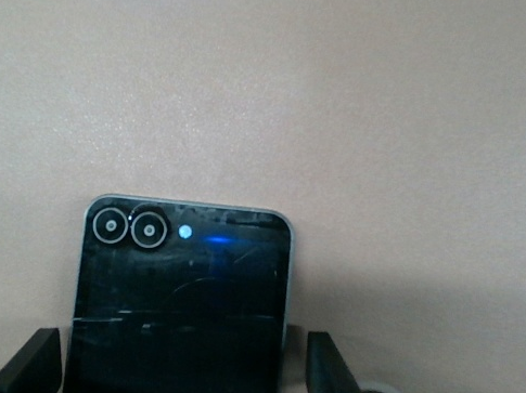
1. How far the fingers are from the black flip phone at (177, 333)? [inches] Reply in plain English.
The Euclidean distance from the gripper fingertips to the black flip phone at (177, 333) is 0.9 in.
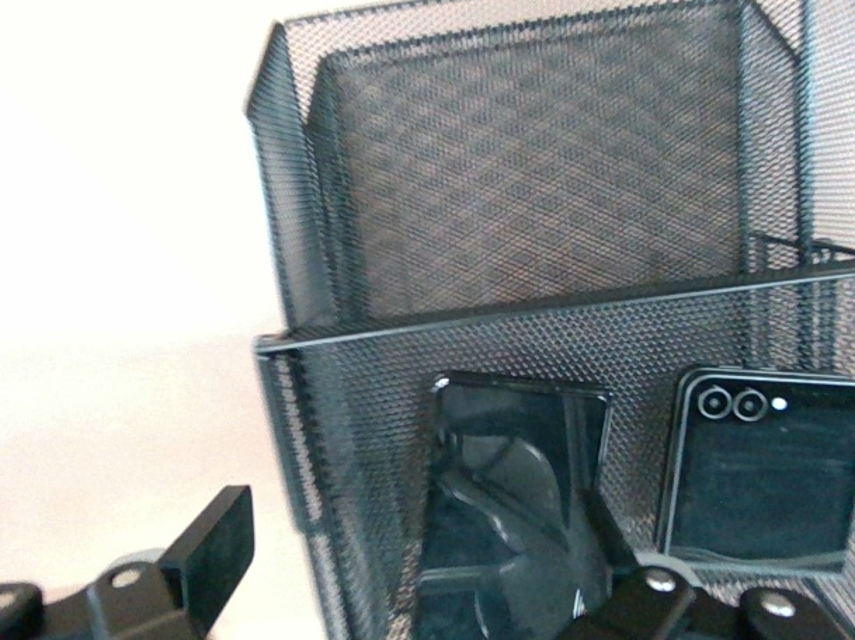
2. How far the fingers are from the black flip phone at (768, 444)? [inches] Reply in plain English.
The Euclidean distance from the gripper fingertips to the black flip phone at (768, 444) is 5.6 in.
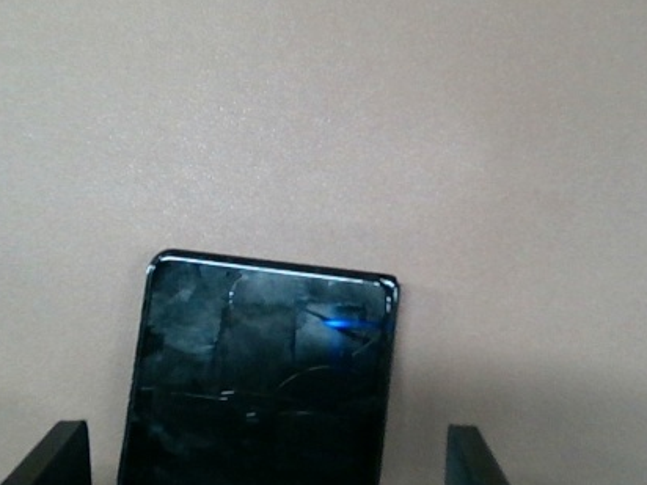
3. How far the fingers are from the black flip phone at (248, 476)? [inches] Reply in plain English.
The Euclidean distance from the gripper fingertips to the black flip phone at (248, 476) is 0.5 in.
